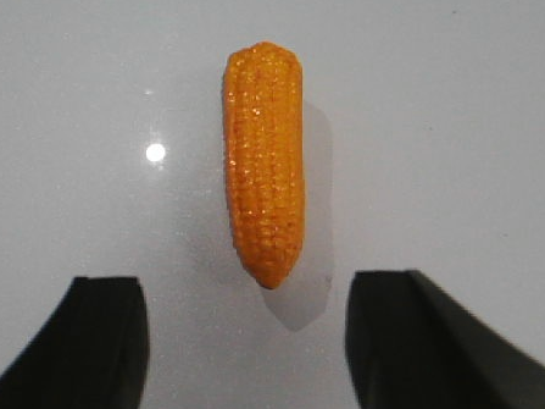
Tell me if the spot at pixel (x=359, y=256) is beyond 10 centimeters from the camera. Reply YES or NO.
YES

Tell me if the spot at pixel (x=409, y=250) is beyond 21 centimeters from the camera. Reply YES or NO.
YES

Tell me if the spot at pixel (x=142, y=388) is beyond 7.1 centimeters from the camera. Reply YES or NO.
YES

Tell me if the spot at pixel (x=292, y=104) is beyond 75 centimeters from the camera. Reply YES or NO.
NO

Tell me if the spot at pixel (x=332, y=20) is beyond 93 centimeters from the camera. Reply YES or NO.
NO

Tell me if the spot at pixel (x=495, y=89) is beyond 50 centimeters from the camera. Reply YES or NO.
NO

